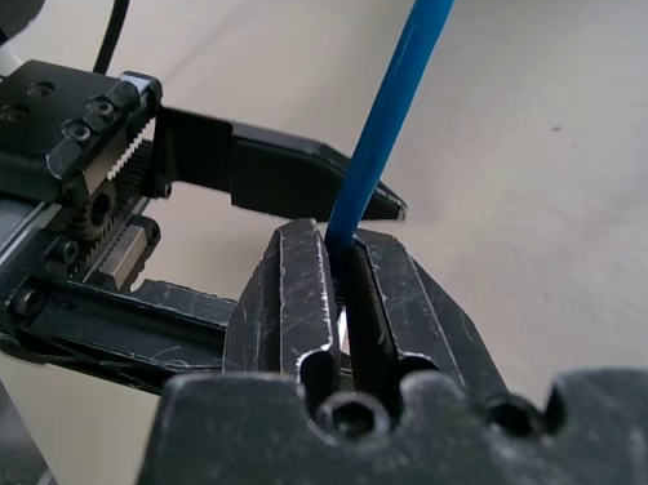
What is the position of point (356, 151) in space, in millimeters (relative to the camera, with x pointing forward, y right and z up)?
(85, 5, 15)

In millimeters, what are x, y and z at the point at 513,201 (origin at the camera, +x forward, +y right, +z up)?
(161, 58, 13)

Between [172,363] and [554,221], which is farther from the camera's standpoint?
[554,221]

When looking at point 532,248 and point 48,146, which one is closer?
point 48,146

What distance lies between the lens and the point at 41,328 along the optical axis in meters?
0.10

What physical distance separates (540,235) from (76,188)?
0.418 feet

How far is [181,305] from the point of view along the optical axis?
10.3cm

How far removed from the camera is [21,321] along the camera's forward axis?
10.0 cm

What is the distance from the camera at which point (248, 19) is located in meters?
0.26

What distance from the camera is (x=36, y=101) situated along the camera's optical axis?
114 millimetres

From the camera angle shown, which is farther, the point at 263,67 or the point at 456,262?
the point at 263,67

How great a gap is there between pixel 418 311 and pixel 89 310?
0.07 meters

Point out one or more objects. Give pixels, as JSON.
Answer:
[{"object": "blue cable", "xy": [402, 75]}]

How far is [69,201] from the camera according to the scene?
0.361ft

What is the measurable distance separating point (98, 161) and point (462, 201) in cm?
11.1

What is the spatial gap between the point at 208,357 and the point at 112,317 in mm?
23

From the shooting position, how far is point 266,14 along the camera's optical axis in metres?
0.26

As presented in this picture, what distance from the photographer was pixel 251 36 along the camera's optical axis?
25.6 centimetres
